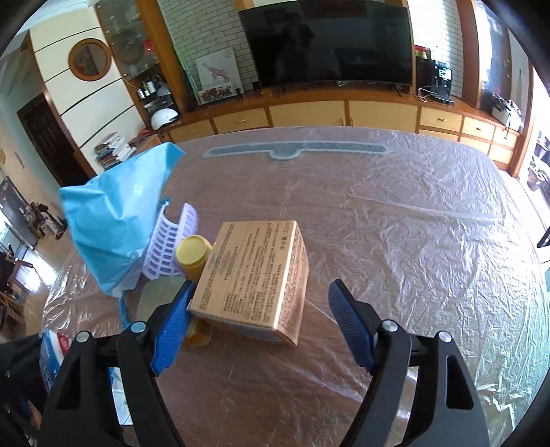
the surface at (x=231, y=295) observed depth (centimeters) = 10
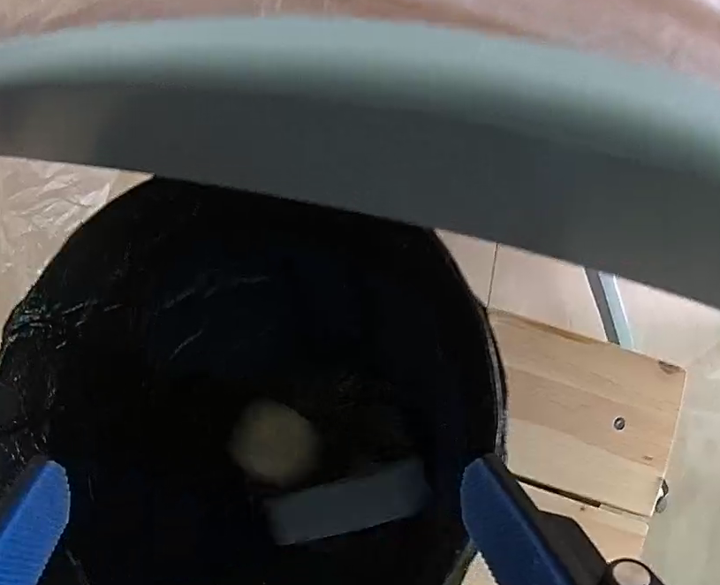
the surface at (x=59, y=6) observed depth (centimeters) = 12
